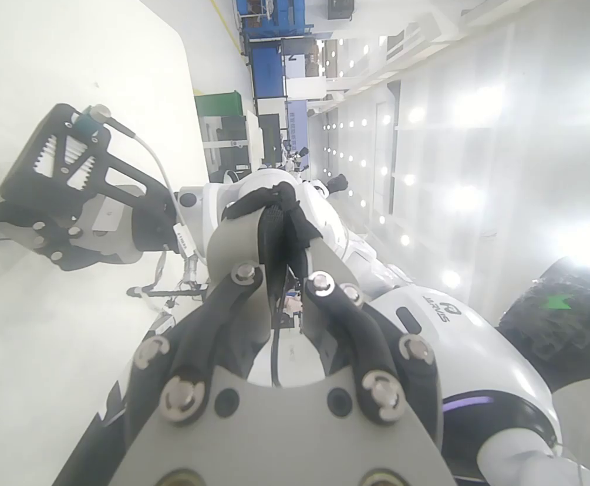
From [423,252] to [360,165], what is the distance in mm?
2801

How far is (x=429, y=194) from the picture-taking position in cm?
486.9

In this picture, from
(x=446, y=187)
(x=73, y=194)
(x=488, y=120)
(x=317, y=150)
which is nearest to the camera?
(x=73, y=194)

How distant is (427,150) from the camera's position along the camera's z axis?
4719 mm

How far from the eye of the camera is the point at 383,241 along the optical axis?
6578 mm

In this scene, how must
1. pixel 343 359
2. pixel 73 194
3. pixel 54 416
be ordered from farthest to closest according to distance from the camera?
pixel 54 416 → pixel 73 194 → pixel 343 359

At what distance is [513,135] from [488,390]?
159.58 inches

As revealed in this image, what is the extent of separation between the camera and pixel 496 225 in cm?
360.5

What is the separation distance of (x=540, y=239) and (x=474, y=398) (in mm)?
3774

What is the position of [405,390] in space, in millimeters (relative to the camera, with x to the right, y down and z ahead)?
(29, 38, 74)

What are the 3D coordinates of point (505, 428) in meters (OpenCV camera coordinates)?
(0.233, 0.202, 0.320)

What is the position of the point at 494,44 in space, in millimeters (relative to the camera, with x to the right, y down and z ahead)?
(2784, -2799, 3421)

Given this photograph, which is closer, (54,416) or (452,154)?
(54,416)

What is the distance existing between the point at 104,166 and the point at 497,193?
4394mm

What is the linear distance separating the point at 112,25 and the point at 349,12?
529.1 centimetres

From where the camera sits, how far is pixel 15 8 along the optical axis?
0.203 meters

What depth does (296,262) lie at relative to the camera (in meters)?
0.122

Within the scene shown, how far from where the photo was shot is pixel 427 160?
187.53 inches

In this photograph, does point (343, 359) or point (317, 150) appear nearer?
point (343, 359)

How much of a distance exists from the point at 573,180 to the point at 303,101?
196.00 inches

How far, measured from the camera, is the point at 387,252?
20.697 feet

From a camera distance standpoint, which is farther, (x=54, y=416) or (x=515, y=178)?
(x=515, y=178)

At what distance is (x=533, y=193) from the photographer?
3.067 metres
